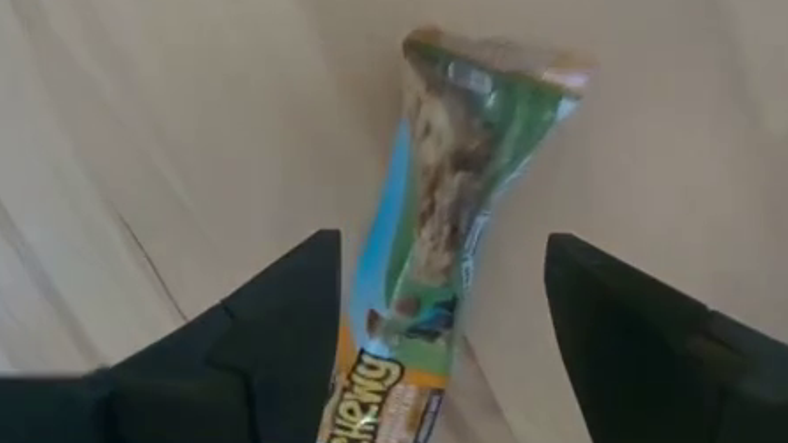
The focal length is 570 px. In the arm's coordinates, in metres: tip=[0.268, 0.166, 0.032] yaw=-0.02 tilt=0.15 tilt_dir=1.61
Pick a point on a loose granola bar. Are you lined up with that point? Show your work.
Loose granola bar: at (437, 253)
Where the gripper would land: (434, 211)
Offset right in the image ≈ 0.001 m
Offset up in the image ≈ -0.011 m
Image right, in the arm's axes = (cos(yaw), sin(yaw)) = (cos(-0.02), sin(-0.02)) = (1.000, -0.020)
Image up, in the arm's axes = (-sin(yaw), cos(yaw)) = (0.020, 1.000)
Move = offset right · image right + offset up · image up = 0.001 · (1.000, -0.020) + (-0.011) · (0.020, 1.000) = (0.001, -0.011) m
New position = tip + move = (0.268, 0.166) + (0.001, -0.011) = (0.269, 0.155) m
Length of the move = √(0.001² + (-0.011)²) = 0.011 m
Lined up (within 0.02 m)? 0.011 < 0.02, so yes
